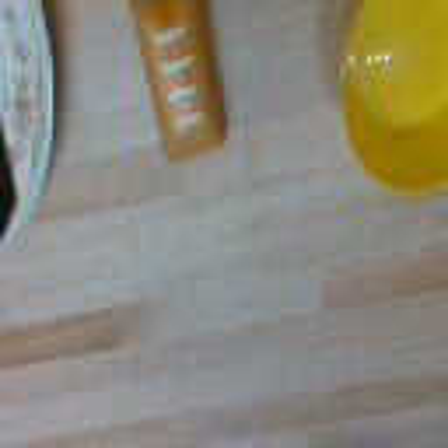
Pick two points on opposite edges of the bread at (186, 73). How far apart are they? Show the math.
Physical size ≈ 5.1 cm
Edges: (147, 82), (216, 67)
Size in the image = √((216 - 147)² + (82 - 67)²) = 71 px
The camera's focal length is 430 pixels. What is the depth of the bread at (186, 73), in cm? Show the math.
Depth = focal length · physical size / size in the image = 430 · 5.1 / 71 = 30.9 cm
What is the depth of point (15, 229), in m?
0.366
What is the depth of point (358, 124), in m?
0.328
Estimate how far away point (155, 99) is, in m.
0.322
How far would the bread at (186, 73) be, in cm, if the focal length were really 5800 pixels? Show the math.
Depth = focal length · physical size / size in the image = 5800 · 5.1 / 71 = 416.6 cm
